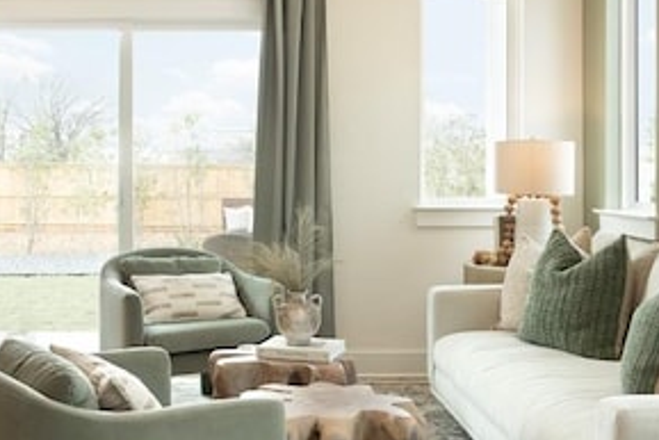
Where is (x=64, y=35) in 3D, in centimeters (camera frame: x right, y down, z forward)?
(-147, -103, 521)

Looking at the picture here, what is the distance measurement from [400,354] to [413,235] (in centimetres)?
66

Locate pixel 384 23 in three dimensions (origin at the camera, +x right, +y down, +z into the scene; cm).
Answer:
(30, -109, 535)

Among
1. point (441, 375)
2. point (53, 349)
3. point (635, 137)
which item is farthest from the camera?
point (635, 137)

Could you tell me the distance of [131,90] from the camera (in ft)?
17.2

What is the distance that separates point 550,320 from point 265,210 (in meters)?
1.81

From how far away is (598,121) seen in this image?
210 inches

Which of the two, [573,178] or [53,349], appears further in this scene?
[573,178]

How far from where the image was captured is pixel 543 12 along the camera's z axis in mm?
5459

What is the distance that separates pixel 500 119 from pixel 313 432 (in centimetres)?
315

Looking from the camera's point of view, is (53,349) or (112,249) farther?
(112,249)

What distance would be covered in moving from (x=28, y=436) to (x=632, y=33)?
13.1 ft

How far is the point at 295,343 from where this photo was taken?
3.71 meters

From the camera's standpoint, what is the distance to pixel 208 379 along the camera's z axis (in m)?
4.03

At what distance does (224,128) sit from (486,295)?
1.78 metres

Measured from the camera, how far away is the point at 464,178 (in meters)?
5.57

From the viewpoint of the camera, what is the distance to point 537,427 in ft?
9.83

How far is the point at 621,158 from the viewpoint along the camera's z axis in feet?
17.1

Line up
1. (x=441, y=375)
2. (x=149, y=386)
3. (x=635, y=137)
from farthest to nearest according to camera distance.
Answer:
(x=635, y=137) → (x=441, y=375) → (x=149, y=386)

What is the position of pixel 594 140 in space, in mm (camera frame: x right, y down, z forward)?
(1427, -440, 5393)

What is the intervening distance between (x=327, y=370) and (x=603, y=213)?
222cm

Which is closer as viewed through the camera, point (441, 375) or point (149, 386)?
point (149, 386)

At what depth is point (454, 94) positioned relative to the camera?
5548mm
